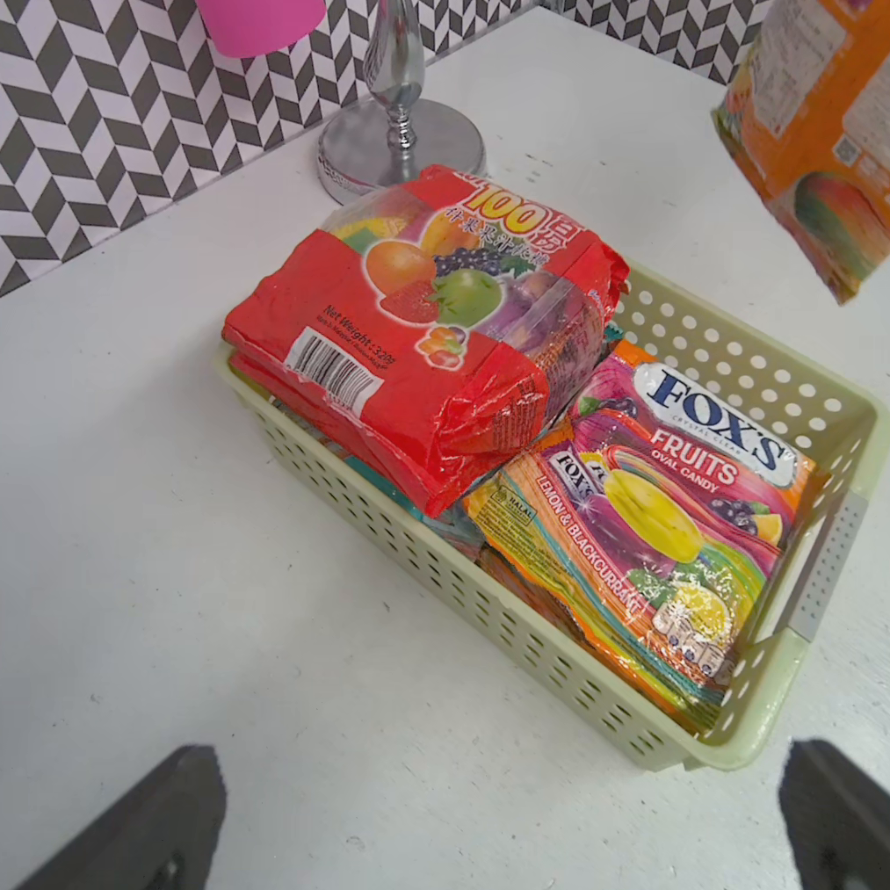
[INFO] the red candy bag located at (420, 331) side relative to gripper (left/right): Left
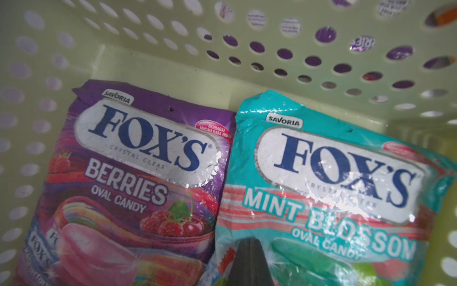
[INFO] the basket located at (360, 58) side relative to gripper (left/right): Right
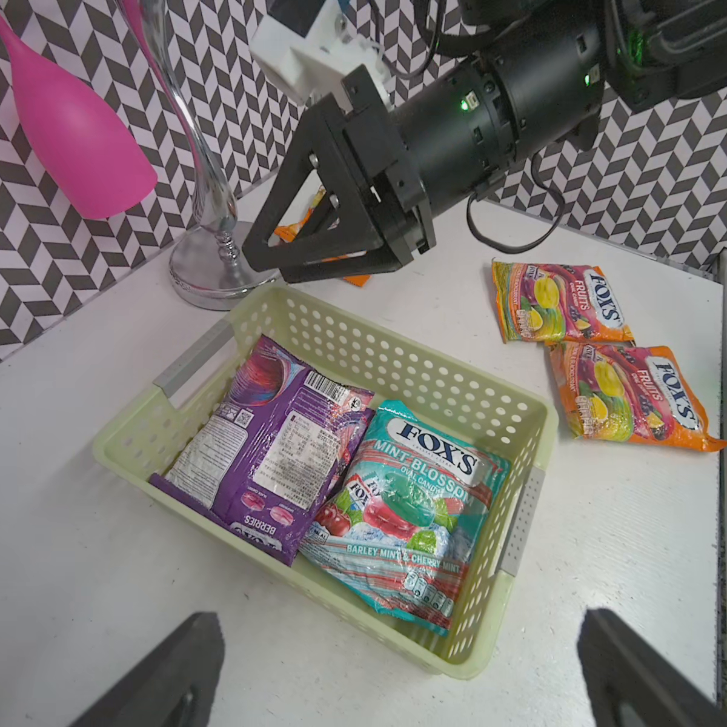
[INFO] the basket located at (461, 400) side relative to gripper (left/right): Right
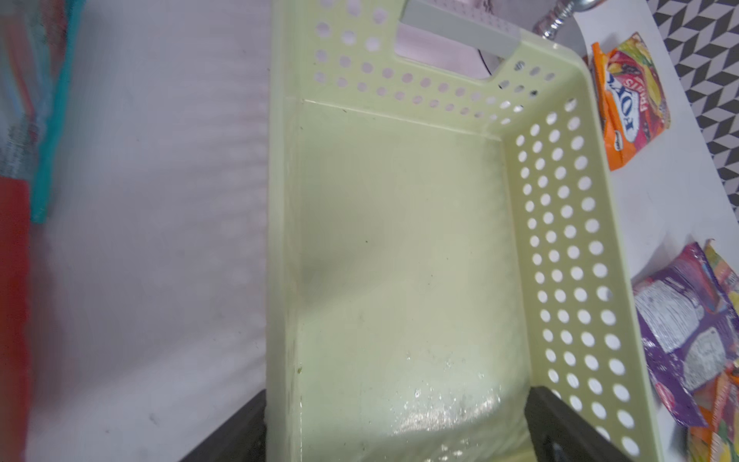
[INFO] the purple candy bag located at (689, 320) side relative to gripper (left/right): Right
